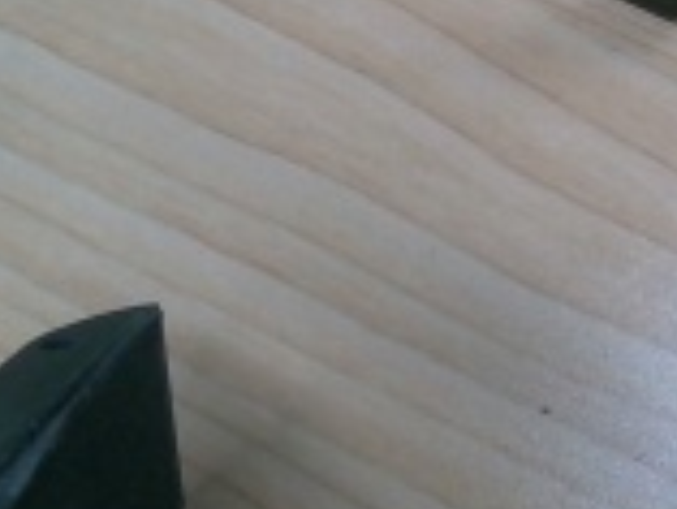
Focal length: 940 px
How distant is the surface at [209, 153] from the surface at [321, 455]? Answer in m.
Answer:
approx 0.036 metres
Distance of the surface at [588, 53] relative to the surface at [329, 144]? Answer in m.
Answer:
Looks like 0.032 metres.
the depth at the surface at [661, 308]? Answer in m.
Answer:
Roughly 0.090 metres.
